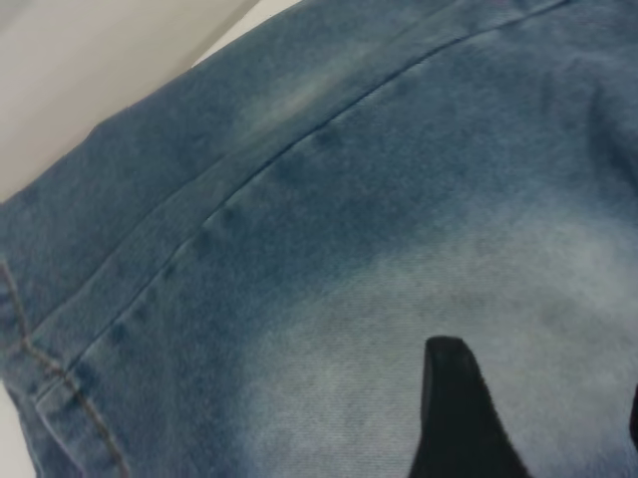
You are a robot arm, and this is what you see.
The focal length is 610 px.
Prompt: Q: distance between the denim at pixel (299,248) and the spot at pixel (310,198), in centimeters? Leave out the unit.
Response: 2.2

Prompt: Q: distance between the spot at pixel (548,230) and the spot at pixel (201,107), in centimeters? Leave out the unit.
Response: 15.6

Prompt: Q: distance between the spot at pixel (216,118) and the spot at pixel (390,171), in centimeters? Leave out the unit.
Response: 8.1

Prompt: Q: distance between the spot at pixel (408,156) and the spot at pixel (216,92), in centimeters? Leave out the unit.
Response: 9.0

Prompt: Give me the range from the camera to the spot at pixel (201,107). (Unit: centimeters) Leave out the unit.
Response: 27.2

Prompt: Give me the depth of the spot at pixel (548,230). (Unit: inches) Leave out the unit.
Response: 9.5

